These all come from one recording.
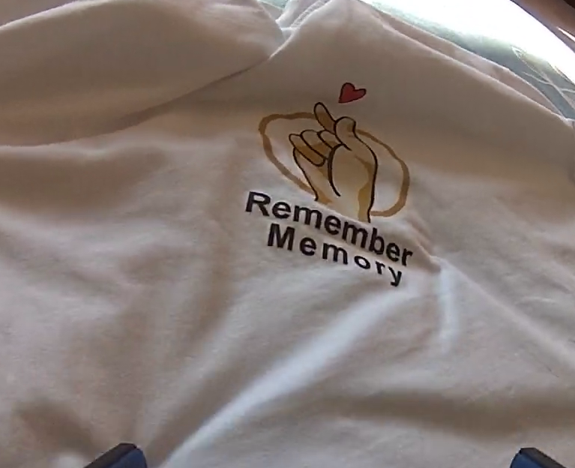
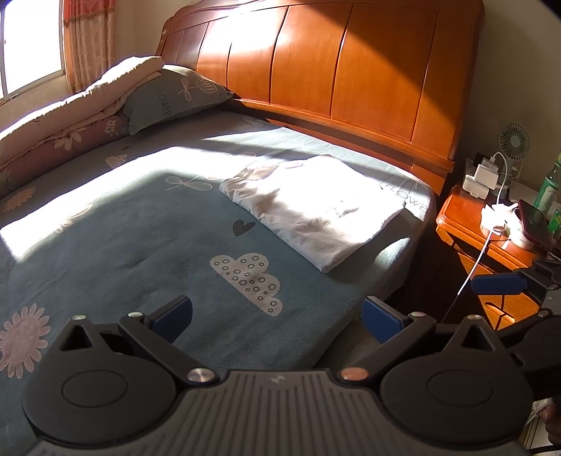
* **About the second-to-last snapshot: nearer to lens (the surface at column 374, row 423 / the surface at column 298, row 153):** The surface at column 374, row 423.
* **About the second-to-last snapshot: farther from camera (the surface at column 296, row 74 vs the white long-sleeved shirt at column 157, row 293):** The surface at column 296, row 74.
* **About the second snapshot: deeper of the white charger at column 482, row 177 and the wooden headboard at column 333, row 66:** The wooden headboard.
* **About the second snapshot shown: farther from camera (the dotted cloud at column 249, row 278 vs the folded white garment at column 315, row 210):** The folded white garment.
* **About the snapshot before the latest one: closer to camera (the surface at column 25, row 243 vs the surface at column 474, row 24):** The surface at column 25, row 243.
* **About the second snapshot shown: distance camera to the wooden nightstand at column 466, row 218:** 42 centimetres.
